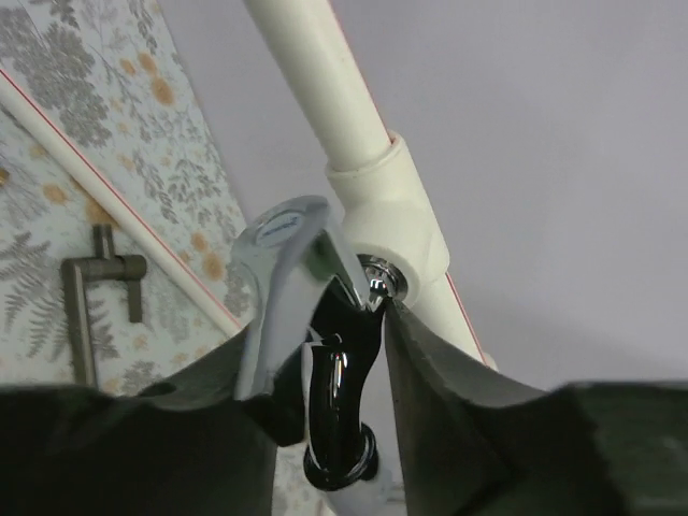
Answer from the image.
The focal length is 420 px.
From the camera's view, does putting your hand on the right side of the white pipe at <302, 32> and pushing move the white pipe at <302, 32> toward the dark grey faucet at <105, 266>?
yes
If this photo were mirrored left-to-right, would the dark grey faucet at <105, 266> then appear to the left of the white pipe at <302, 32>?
no
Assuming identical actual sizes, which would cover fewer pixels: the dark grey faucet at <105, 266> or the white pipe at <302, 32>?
the dark grey faucet
